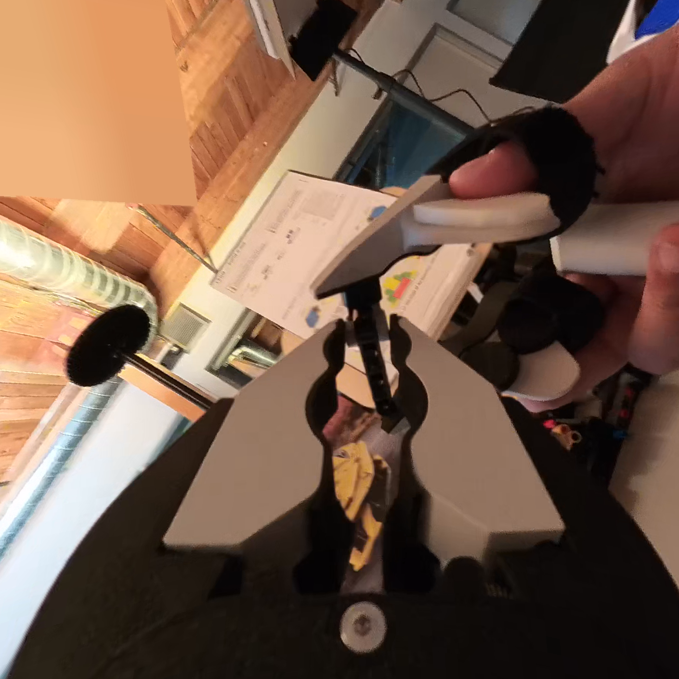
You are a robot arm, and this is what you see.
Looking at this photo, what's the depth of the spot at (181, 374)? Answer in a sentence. The distance between the lens and the spot at (181, 374) is 419.6 cm.
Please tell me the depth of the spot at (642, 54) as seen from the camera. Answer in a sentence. The distance between the lens and the spot at (642, 54) is 11.7 cm.
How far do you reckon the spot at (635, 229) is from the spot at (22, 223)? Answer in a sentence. The straight-line distance between the spot at (635, 229) and the spot at (22, 223) is 347.5 cm.
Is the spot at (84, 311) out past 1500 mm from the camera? yes
